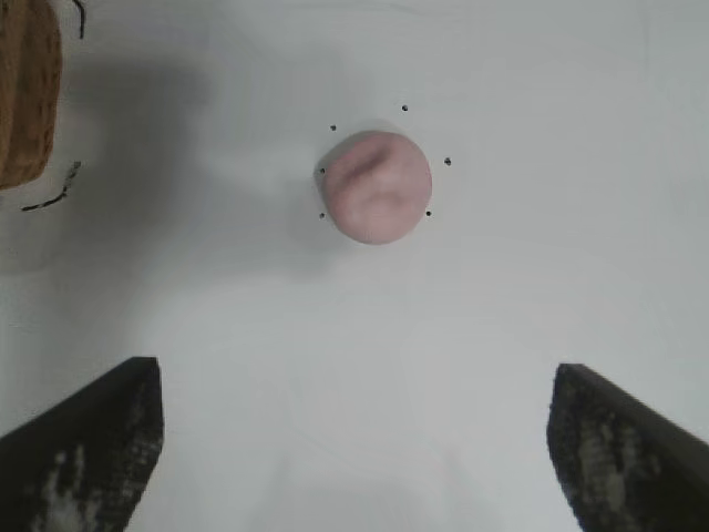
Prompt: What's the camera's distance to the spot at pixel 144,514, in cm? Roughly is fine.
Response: 30 cm

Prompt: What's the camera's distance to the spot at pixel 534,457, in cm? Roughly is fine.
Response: 29 cm

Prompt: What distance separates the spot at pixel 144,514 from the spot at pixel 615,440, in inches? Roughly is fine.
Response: 11 in

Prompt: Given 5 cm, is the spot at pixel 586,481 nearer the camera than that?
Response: no

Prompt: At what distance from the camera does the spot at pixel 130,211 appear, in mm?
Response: 287 mm

